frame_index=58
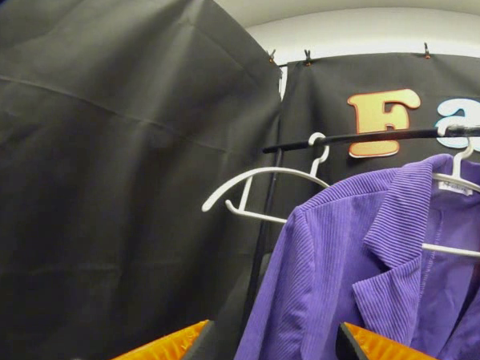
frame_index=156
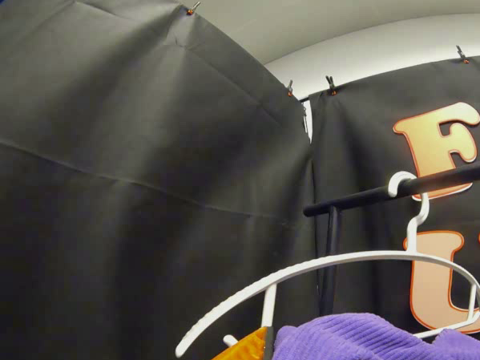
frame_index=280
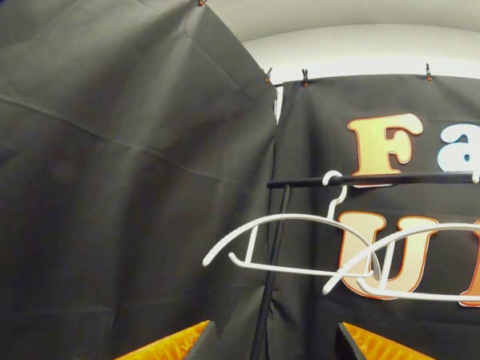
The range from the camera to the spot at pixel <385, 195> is 49.2 cm.
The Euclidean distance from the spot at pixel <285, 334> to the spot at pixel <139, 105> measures 65.9 cm.
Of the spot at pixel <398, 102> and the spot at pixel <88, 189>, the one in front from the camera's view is the spot at pixel <88, 189>.
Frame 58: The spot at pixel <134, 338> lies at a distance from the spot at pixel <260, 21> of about 248.6 cm.
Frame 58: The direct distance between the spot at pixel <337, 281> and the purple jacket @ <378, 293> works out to 4.6 cm.
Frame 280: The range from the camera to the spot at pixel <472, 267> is 31.3 cm.
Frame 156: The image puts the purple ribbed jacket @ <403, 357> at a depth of 7.0 cm.
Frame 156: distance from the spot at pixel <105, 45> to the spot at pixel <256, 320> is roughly 75.1 cm
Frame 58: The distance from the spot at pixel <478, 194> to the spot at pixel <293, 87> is 97.9 cm.
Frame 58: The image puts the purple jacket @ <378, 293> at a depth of 20.0 cm.
